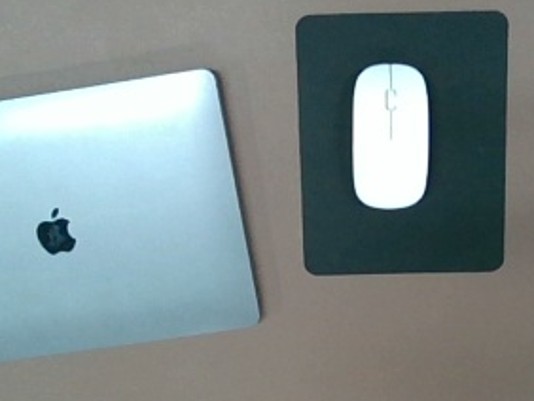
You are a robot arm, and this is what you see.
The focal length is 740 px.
To switch this shot from landscape to portrait, suppose you rotate it a quarter turn to the left, counterclockwise. Would the smooth white mouse at (392, 89) then sit above or below the silver laptop at (59, 222)?

above

Sliding the smooth white mouse at (392, 89) toward the silver laptop at (59, 222)? Push it right or left, as the camera sees it?

left

